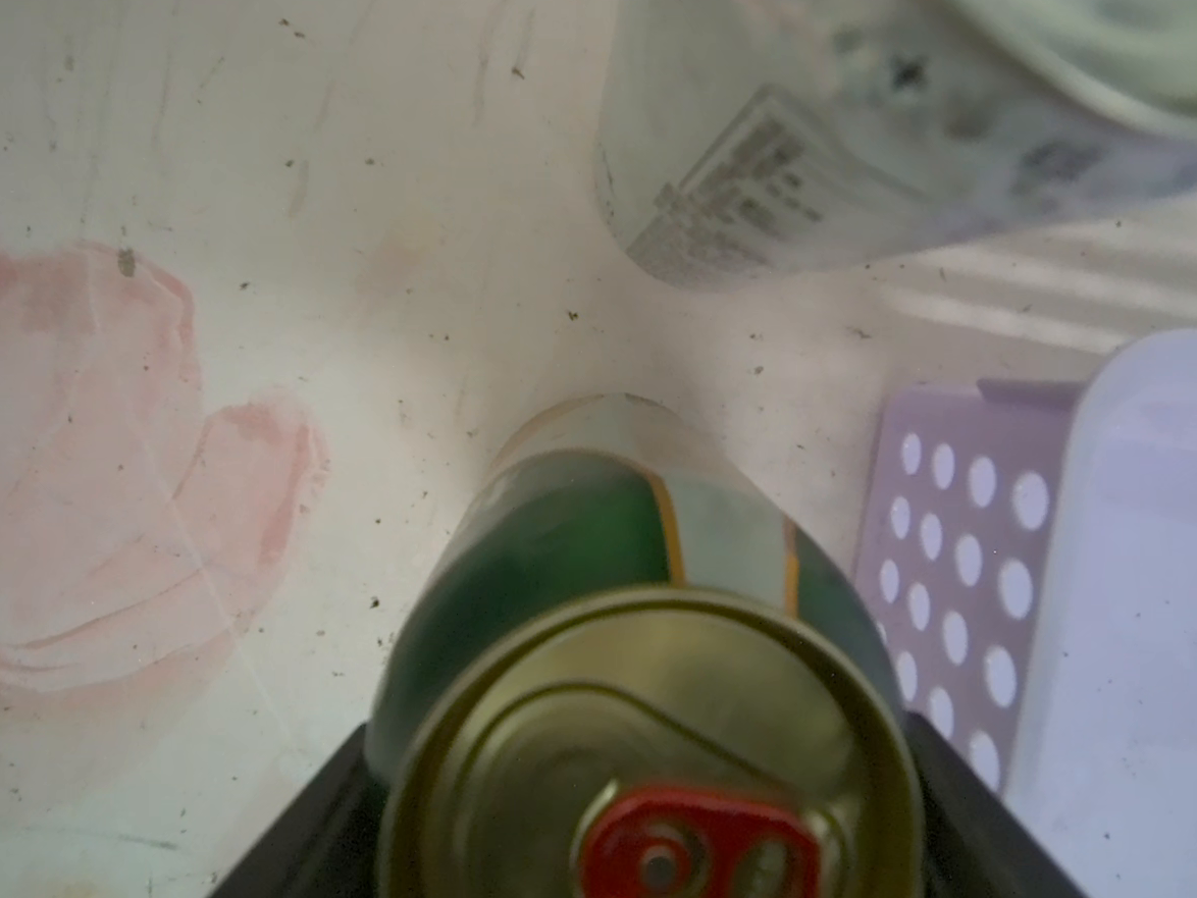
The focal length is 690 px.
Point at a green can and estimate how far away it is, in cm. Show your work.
Location: (640, 759)
Opposite edges: (377, 695), (897, 695)
Apparent size = 897 − 377 = 520 px
Physical size ≈ 5.3 cm
Depth = focal length × physical size ÷ apparent size = 690 × 5.3 ÷ 520 = 7.0 cm
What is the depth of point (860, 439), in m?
0.188
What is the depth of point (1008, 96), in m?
0.040
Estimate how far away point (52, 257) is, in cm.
16.6
